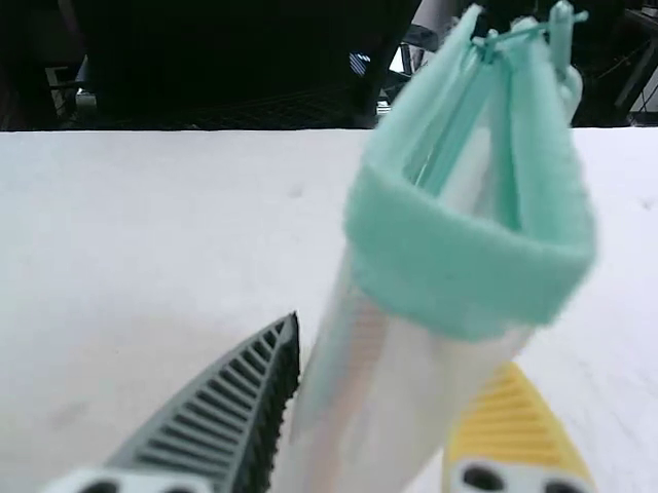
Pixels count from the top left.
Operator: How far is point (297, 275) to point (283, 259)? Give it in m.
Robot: 0.017m
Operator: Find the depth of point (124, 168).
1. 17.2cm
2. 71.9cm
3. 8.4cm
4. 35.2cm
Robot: 4. 35.2cm
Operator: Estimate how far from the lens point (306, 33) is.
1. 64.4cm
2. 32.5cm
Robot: 1. 64.4cm
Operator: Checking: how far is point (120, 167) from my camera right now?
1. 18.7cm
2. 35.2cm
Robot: 2. 35.2cm
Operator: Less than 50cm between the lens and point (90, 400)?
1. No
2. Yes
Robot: 2. Yes
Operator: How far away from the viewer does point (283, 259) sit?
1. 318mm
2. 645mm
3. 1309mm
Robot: 1. 318mm
